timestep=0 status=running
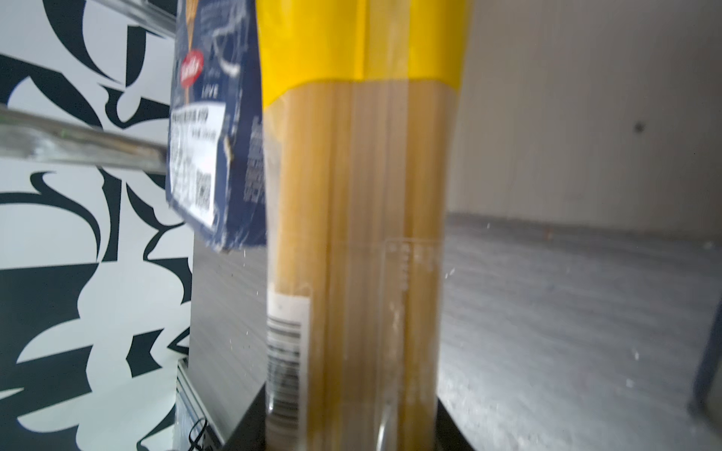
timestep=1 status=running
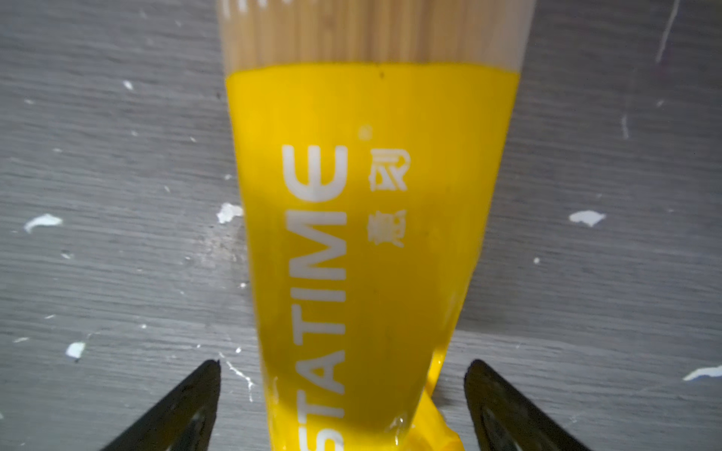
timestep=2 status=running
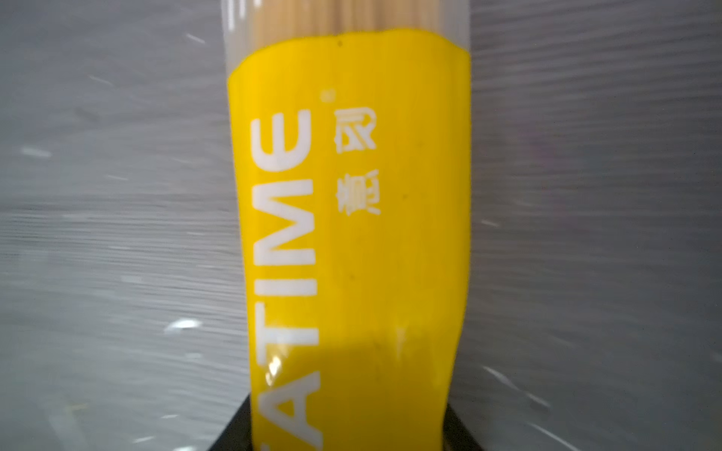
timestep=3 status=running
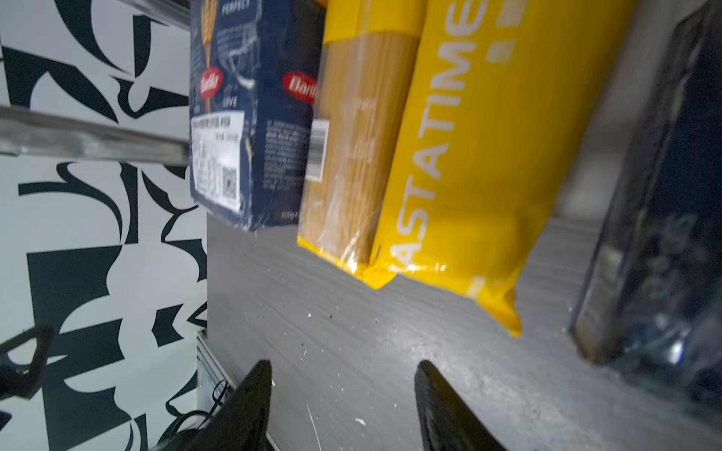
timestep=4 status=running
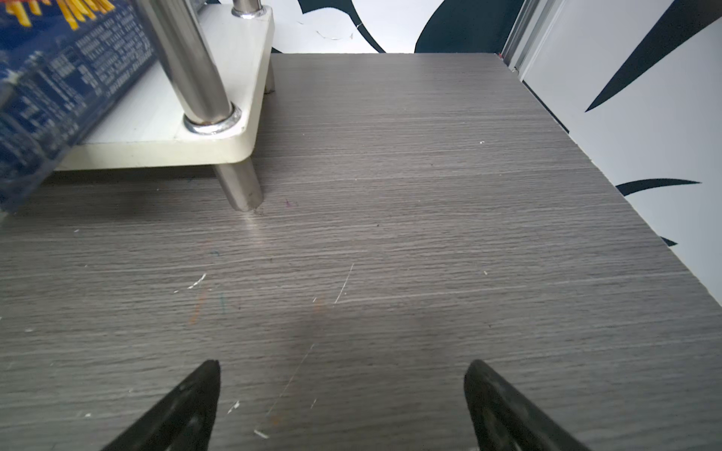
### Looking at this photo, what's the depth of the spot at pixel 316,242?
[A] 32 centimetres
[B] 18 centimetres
[B]

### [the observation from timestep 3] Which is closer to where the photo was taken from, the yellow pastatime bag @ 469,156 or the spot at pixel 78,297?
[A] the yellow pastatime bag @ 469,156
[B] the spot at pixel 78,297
[A]

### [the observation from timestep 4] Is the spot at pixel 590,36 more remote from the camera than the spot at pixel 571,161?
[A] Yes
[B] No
[A]

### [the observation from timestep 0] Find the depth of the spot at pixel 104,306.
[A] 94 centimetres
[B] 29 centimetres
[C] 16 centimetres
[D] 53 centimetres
[D]

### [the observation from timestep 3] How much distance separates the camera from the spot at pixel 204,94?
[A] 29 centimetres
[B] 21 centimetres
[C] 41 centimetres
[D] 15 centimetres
[B]

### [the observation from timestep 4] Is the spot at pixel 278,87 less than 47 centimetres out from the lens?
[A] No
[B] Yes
[B]

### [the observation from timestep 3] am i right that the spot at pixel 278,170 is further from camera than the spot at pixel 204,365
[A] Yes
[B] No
[B]

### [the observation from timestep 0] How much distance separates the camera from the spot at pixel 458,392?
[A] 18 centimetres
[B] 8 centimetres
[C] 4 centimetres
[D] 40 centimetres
[A]

